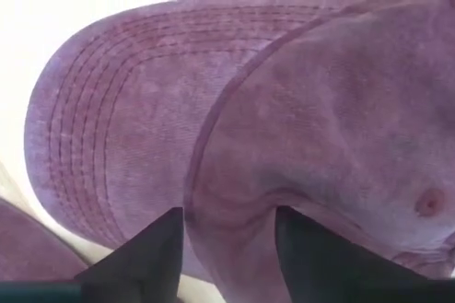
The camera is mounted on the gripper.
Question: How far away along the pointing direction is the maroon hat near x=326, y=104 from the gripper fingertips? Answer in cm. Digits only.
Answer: 0.8

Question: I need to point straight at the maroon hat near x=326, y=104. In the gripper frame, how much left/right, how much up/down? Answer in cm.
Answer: 3.1 right, then 4.0 up

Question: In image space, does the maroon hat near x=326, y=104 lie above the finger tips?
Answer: yes

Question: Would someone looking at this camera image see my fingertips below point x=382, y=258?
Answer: no

